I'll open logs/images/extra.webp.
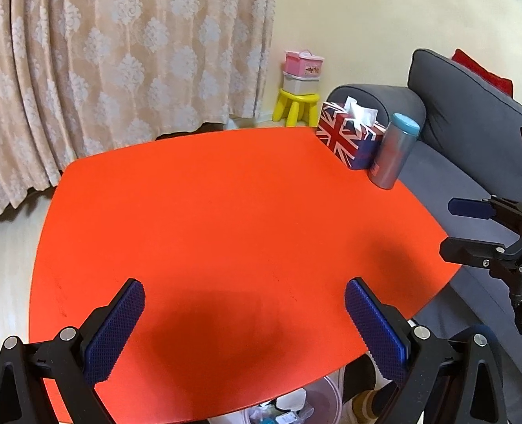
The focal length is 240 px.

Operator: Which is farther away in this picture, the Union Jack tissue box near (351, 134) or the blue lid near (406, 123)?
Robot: Union Jack tissue box
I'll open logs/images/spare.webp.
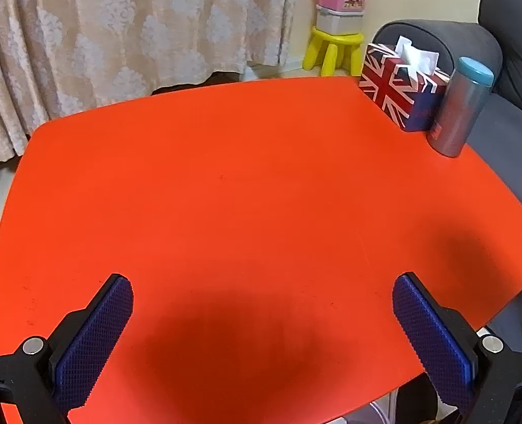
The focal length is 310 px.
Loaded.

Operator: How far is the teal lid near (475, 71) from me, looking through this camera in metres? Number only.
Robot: 0.334
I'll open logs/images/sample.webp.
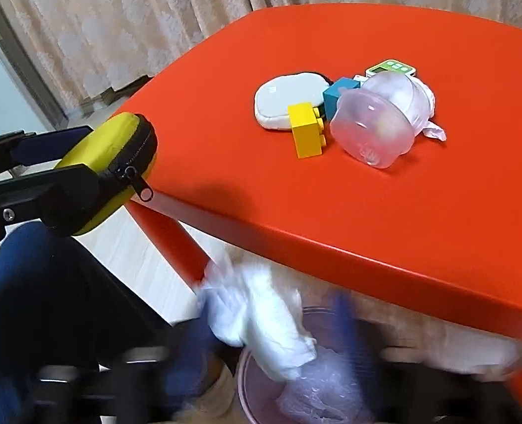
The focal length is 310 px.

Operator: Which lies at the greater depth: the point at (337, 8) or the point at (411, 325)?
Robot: point at (411, 325)
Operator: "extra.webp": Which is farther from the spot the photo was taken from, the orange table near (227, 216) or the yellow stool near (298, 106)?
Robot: yellow stool
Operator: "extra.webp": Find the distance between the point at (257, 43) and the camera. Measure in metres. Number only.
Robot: 1.117
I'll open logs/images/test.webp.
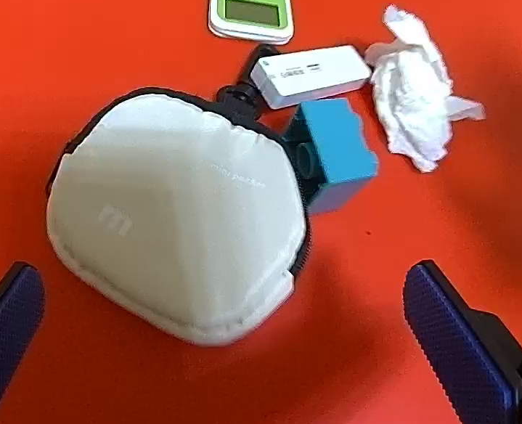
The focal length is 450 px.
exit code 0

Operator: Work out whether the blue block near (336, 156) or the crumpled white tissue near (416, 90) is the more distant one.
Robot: crumpled white tissue
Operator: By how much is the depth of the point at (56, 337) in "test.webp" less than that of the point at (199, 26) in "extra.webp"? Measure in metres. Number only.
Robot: 0.755
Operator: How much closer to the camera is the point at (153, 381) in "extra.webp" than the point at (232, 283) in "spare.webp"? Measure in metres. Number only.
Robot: 0.104
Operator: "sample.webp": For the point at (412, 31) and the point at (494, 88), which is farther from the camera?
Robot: point at (412, 31)
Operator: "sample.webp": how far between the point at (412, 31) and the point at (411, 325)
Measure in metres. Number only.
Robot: 0.548
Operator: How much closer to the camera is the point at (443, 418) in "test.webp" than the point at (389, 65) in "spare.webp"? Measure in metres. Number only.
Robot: 0.310
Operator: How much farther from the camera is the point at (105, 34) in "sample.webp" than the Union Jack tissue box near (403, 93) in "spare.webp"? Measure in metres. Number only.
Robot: 0.816
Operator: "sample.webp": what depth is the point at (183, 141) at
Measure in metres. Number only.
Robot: 0.300
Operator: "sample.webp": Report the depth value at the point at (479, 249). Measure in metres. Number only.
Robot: 0.149
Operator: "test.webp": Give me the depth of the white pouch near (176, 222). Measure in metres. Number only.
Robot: 0.138
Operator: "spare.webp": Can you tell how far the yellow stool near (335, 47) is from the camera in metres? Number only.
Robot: 1.440
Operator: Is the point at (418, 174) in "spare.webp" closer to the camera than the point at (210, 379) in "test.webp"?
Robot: nope
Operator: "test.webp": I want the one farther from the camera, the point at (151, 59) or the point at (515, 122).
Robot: point at (515, 122)
